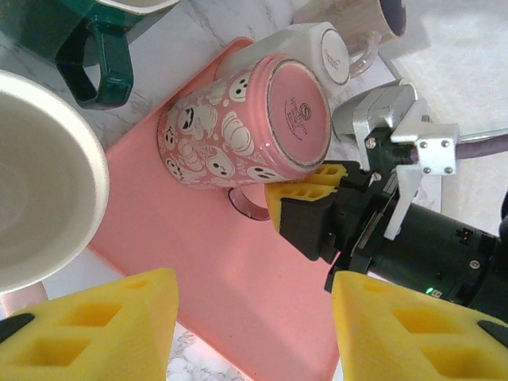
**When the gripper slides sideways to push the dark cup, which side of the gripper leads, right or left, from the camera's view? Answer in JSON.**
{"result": "left"}

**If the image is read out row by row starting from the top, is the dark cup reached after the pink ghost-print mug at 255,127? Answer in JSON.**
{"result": "no"}

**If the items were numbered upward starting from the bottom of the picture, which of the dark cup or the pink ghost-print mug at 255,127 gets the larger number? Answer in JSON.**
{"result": "the dark cup"}

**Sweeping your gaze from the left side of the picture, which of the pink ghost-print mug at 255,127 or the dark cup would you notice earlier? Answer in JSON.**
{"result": "the dark cup"}

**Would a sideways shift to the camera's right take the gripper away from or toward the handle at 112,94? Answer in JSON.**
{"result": "away from"}

